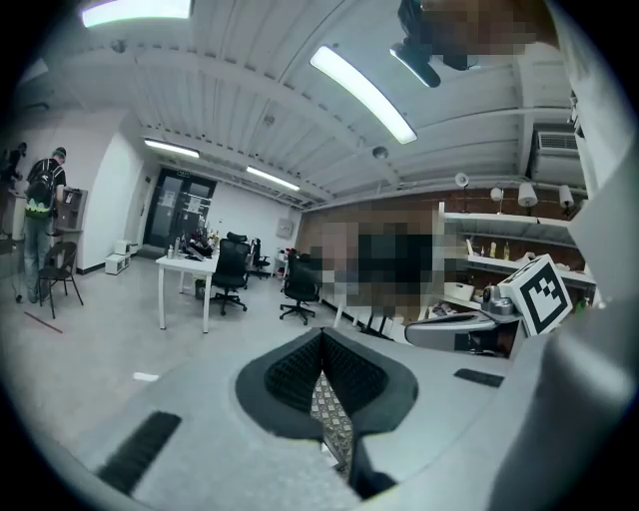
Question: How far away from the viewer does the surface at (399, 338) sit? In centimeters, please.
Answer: 199 cm

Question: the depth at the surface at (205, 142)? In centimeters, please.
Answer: 220 cm

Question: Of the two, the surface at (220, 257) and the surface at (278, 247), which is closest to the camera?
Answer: the surface at (220, 257)

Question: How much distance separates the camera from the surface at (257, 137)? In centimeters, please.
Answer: 216 cm

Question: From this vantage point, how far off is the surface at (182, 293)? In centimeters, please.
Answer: 194 cm

